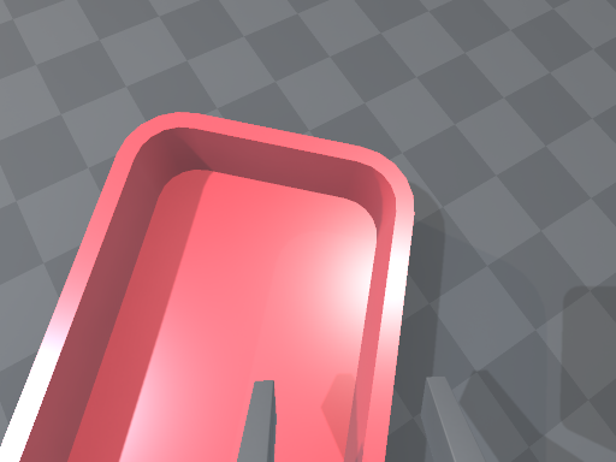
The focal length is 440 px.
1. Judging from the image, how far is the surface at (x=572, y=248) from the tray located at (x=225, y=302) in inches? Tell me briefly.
About 5.3 in.
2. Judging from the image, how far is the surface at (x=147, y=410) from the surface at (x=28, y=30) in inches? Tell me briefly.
About 6.7 in.
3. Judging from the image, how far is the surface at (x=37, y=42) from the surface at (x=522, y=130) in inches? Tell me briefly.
About 8.4 in.
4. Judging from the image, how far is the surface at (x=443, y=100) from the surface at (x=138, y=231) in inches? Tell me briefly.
About 5.4 in.
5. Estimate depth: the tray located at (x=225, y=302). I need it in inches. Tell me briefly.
Roughly 6.0 in from the viewpoint.
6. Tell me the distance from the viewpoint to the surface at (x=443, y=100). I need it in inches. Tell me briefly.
About 7.6 in from the camera.
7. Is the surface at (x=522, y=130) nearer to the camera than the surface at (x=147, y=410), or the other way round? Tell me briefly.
The surface at (x=147, y=410) is the nearer one.
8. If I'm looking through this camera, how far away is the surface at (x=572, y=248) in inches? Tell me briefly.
Maybe 6.8 in.
